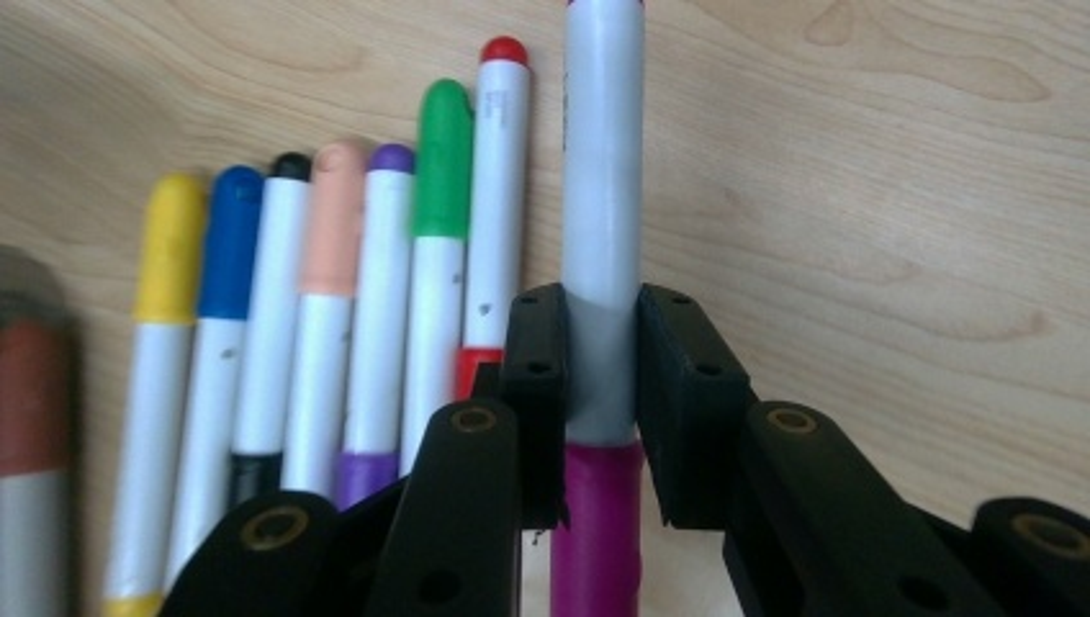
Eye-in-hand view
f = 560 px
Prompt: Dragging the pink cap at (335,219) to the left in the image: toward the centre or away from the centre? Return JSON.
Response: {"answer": "away from the centre"}

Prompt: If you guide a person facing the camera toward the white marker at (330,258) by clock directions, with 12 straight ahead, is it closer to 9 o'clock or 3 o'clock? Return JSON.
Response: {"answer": "3 o'clock"}

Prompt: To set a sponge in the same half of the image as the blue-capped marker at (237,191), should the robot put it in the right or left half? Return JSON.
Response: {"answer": "left"}

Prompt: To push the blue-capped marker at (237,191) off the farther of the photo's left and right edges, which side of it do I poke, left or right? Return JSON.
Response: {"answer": "left"}

